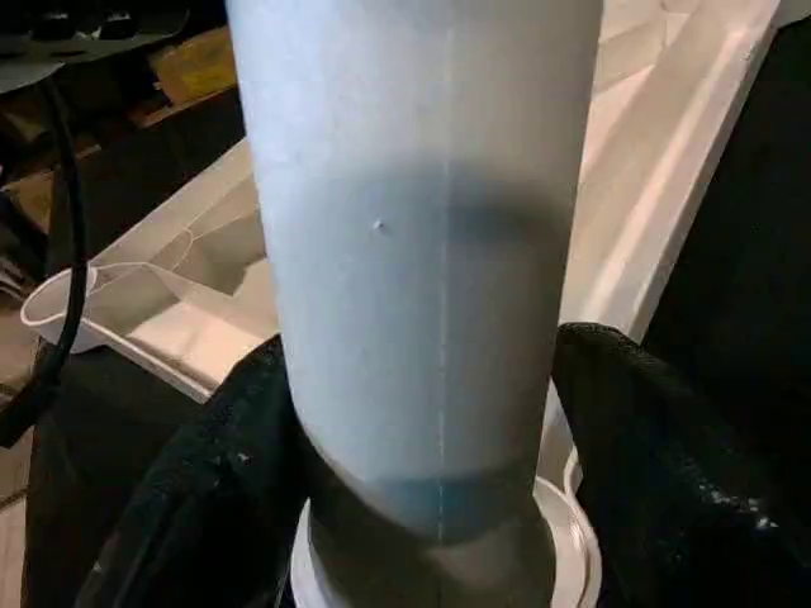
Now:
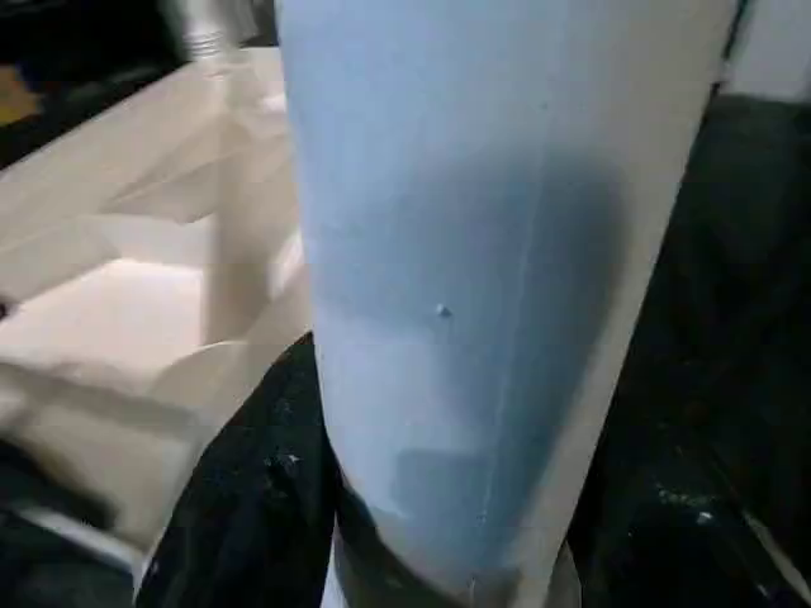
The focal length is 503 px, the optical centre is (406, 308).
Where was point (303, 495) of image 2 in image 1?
on the gripper
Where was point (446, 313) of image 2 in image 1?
moved
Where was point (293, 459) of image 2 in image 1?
on the gripper
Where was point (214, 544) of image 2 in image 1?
on the gripper
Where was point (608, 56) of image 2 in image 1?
out of view
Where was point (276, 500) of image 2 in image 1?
on the gripper
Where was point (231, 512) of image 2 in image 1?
on the gripper
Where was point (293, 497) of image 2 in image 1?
on the gripper
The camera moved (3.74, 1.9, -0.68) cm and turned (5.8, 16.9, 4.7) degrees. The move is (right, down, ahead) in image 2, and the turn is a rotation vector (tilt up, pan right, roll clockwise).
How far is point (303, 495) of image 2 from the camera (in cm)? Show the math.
Match in image 1: it moves with the camera, so can't triangulate
Depth by eye: about 6.5 cm
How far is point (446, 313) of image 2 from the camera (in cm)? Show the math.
Match in image 1: it moved, so can't triangulate
Depth by eye: about 5.2 cm
